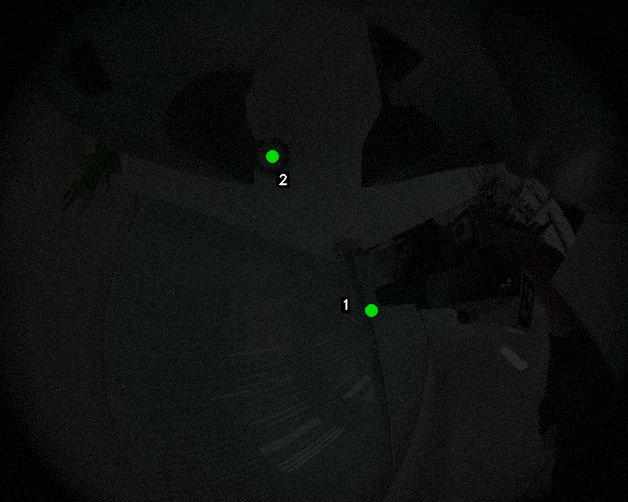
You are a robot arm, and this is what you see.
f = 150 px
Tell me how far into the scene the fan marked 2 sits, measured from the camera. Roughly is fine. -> 16 cm.
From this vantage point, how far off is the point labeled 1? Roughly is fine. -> 91 cm.
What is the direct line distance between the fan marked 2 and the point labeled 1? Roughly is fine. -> 100 cm.
